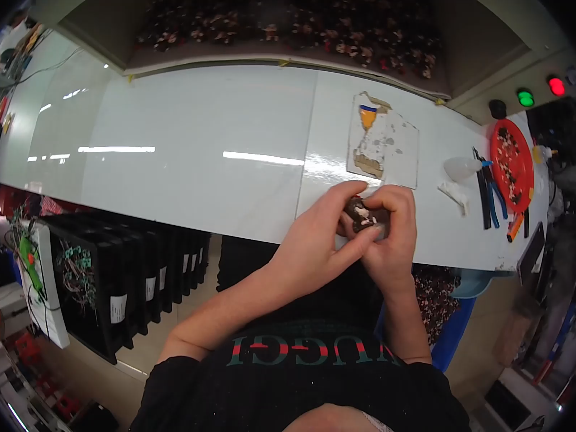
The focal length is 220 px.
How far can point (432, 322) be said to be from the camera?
647mm

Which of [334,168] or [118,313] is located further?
[118,313]

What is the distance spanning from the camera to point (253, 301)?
9.02 inches

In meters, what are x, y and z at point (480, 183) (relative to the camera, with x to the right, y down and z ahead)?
(0.326, -0.058, 0.265)

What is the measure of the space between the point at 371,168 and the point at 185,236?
2.210ft

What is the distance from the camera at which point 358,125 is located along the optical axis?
26.5 centimetres

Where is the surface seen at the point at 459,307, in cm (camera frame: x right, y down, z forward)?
(69.3, 36.0, 63.2)

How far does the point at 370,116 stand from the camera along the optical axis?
0.847ft

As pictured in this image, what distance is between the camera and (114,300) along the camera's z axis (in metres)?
0.348

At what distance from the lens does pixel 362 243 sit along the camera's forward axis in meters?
0.213

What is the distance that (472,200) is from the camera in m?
0.268

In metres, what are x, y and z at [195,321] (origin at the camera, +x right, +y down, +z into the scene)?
(-0.123, 0.141, 0.254)

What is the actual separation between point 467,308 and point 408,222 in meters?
0.767

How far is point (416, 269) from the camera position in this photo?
626 millimetres

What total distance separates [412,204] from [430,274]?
0.582 meters

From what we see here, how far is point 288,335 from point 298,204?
163 millimetres

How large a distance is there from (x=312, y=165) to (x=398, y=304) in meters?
0.210

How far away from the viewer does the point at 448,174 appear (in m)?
0.265

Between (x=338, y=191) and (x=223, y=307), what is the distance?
188 millimetres
